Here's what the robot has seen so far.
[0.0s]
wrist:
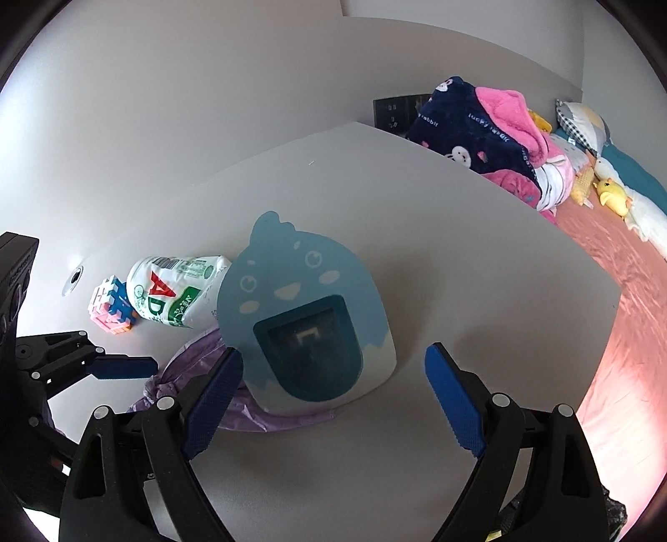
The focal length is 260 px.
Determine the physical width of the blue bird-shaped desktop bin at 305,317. Roughly 3.1 inches
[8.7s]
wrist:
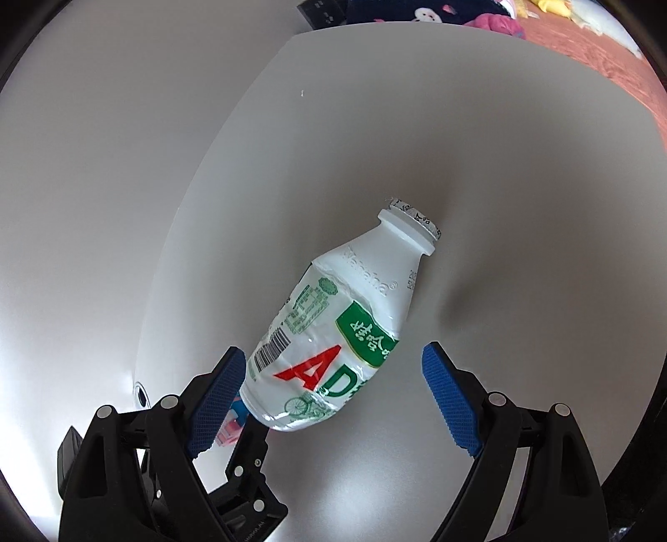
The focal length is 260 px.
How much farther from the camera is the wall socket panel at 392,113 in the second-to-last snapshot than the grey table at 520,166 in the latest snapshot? 12.2 inches
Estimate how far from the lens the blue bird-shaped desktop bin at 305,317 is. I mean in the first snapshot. Roughly 4.8 inches
